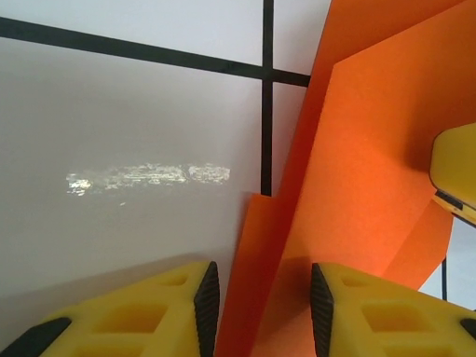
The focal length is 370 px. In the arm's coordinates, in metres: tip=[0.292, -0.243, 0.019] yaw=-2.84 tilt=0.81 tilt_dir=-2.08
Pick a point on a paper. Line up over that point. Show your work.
Paper: at (364, 189)
Spot straight below the gripper: (251, 273)
Error right in the picture ≈ 0.024 m
Error up in the picture ≈ 0.023 m
Picture right, in the arm's axes = (cos(yaw), sin(yaw)) = (cos(-2.84), sin(-2.84)) = (-0.955, -0.297)
Picture up, in the arm's axes = (-sin(yaw), cos(yaw)) = (0.297, -0.955)
Move = error right * picture right + error up * picture up = 0.024 * (-0.955, -0.297) + 0.023 * (0.297, -0.955) = (-0.016, -0.029) m
New position = tip + move = (0.292, -0.243) + (-0.016, -0.029) = (0.276, -0.272) m
Distance to move = sqrt((-0.016)^2 + (-0.029)^2) = 0.033 m
Lined up to begin with (within 0.02 m)? 0.033 >= 0.02, so no
